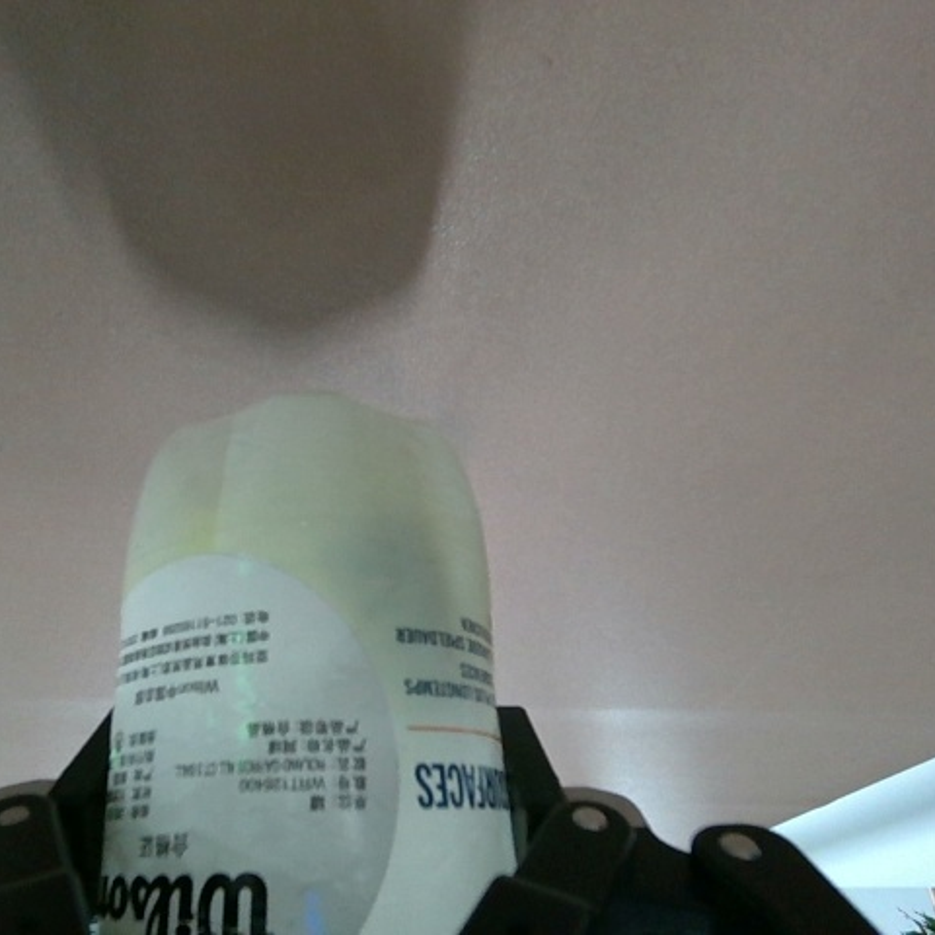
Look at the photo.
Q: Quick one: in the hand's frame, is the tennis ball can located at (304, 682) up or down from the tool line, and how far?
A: The tennis ball can located at (304, 682) is 3.5 cm up.
